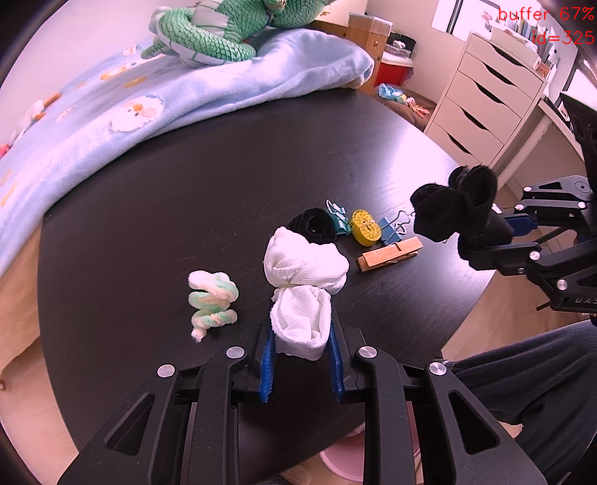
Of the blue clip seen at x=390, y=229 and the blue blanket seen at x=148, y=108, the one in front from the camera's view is the blue clip.
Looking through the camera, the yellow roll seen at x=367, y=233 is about 0.181 m away.
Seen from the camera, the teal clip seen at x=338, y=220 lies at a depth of 0.183 m.
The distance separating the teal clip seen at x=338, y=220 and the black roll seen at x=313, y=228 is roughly 0.022 m.
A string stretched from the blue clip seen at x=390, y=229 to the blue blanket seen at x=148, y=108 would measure 0.339 m.
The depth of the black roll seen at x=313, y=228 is 0.178 m.
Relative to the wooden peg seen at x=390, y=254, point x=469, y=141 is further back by 0.515 m.
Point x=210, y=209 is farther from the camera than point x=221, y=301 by 0.062 m.
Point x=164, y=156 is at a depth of 0.225 m.
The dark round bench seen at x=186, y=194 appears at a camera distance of 0.199 m.
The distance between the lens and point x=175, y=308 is 0.150 m.
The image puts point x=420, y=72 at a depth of 1.042 m.
